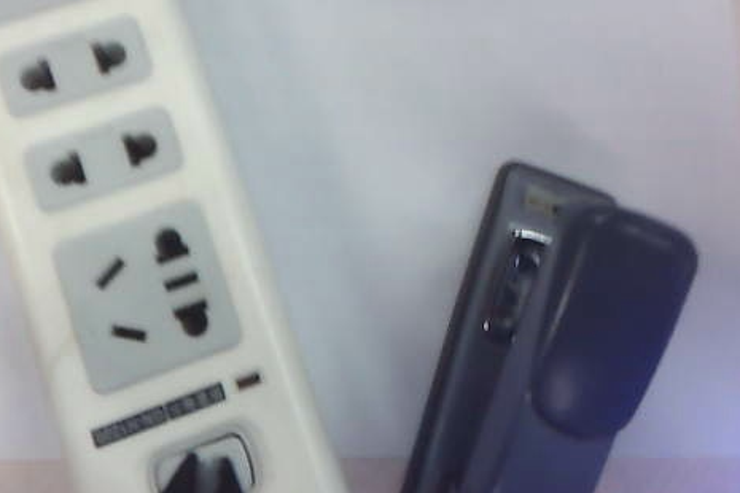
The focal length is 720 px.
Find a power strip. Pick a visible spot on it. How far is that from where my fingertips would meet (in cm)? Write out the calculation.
Where the fingertips would meet: at (207, 469), depth ≈ 9.5 cm
Power strip: at (166, 353), depth ≈ 15.8 cm
Forward = object depth − fingertip depth = 15.8 − 9.5 = 6.3 cm
Right of the fingertips ≈ -1.5 cm
Down from the fingertips ≈ 0.0 cm
Straight-line distance = √(forward² + right² + down²) = √(6.3² + (-1.5)² + 0.0²) = 6.5 cm
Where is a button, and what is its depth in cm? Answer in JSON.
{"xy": [226, 444], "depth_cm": 15.5}
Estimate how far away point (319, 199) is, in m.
0.20
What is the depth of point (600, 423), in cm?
14.5
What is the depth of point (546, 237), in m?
0.19
